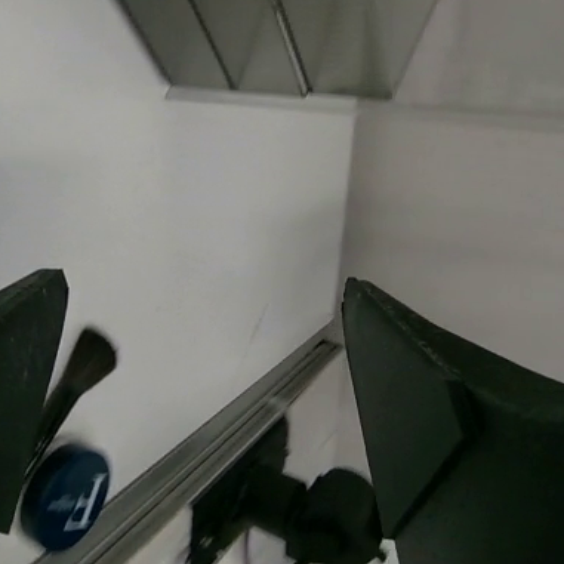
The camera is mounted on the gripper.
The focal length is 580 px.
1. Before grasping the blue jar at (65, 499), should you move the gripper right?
No.
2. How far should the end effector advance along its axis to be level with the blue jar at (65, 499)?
0.009m more.
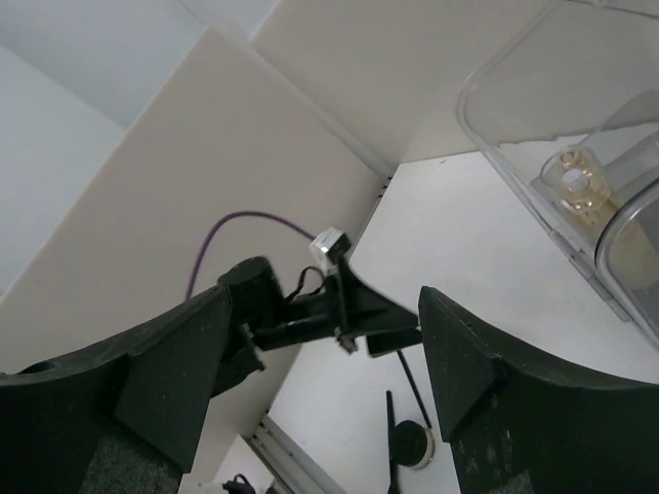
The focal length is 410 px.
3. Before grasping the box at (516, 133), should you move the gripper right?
Yes.
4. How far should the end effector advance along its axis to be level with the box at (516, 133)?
0.309m more.
